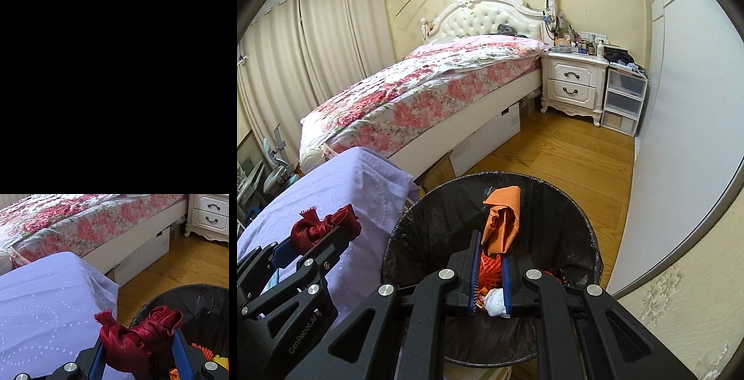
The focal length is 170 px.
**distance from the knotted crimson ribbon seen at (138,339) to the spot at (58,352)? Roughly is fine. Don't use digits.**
Four inches.

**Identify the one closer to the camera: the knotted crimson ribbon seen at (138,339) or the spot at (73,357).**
The knotted crimson ribbon seen at (138,339).

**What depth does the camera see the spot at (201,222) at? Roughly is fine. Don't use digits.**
Fifty-five inches.

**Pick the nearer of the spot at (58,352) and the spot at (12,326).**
The spot at (58,352).

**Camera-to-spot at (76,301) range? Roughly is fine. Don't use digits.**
Eight inches.

